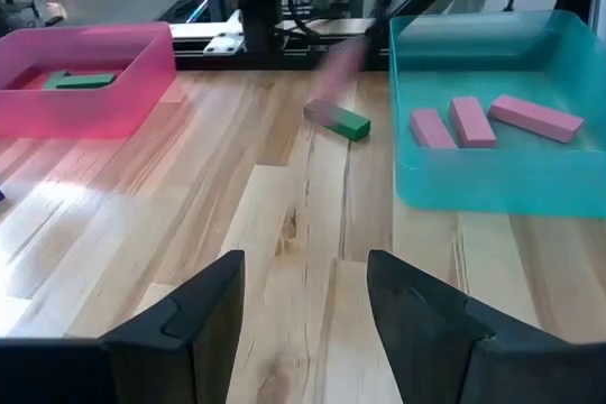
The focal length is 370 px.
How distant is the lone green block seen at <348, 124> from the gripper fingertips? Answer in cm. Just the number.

30

